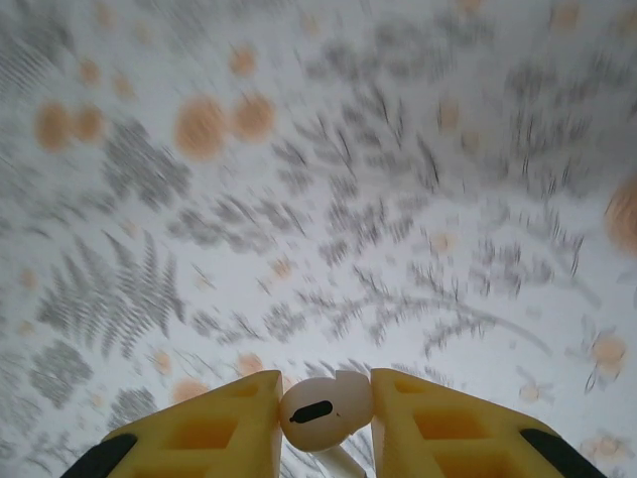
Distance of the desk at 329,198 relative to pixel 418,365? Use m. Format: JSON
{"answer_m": 0.109}
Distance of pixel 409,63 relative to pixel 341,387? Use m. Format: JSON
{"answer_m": 0.188}
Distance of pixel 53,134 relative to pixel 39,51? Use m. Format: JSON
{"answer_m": 0.070}
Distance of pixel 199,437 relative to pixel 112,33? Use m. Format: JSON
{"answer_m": 0.319}
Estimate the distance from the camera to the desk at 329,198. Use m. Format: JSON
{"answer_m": 0.235}
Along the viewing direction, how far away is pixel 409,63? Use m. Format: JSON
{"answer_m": 0.215}
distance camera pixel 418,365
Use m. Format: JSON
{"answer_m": 0.220}
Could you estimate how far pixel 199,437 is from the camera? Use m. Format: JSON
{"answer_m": 0.073}
